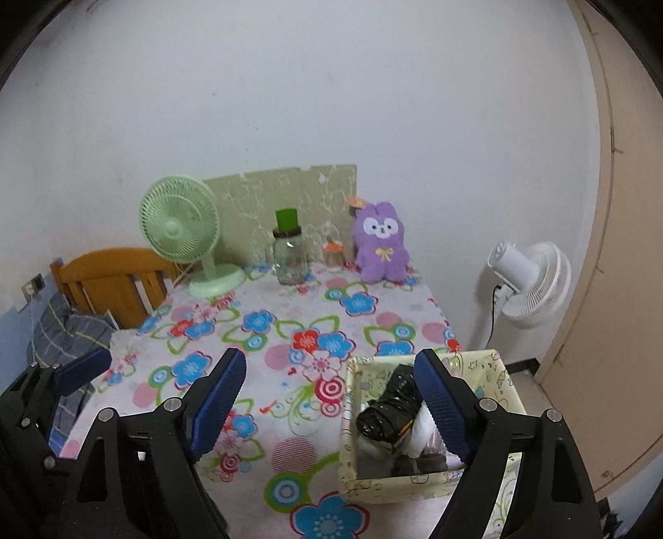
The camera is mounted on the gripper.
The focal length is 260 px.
To fit around the purple plush, the fingers should spread 121mm.
The photo places the tabletop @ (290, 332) at a depth of 481mm.
The range from the camera to the fabric box is 146mm.
